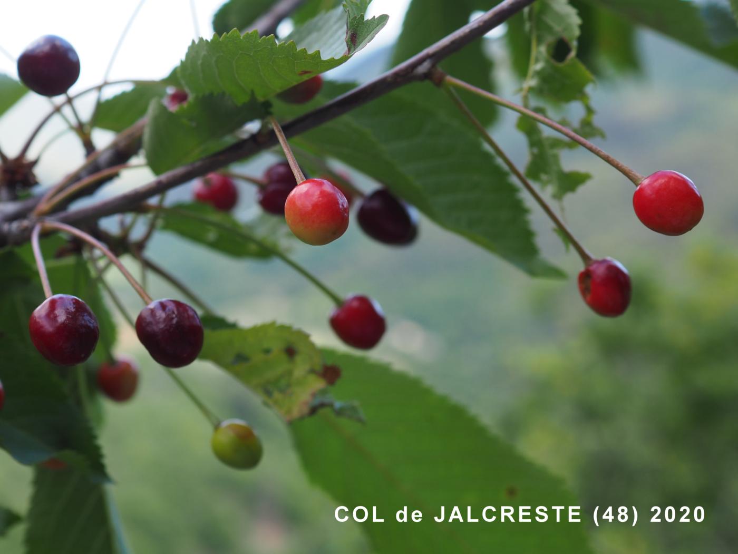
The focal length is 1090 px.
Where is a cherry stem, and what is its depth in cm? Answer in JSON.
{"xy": [543, 121], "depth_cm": 17.7}
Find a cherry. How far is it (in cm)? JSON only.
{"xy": [64, 330], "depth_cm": 17.3}
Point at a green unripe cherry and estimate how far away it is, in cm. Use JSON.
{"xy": [236, 444], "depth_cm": 21.8}
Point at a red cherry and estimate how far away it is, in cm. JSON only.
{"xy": [668, 203], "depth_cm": 16.1}
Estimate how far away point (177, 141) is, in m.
0.201
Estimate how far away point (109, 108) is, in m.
0.267
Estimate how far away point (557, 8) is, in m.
0.209
